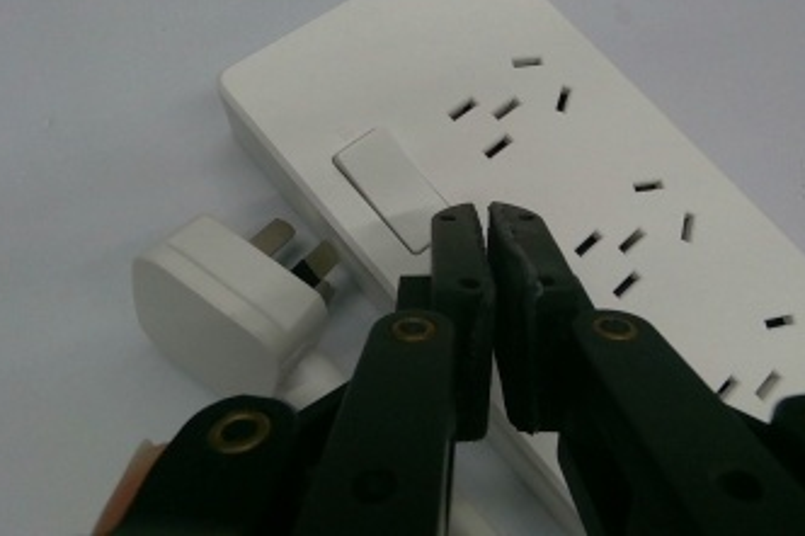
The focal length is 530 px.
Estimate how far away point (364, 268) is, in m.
0.115
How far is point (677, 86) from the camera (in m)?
0.170
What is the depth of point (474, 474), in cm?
12.5
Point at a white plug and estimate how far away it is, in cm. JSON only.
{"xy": [229, 311], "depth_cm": 9.3}
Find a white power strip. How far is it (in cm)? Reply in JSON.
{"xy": [437, 98], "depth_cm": 12.7}
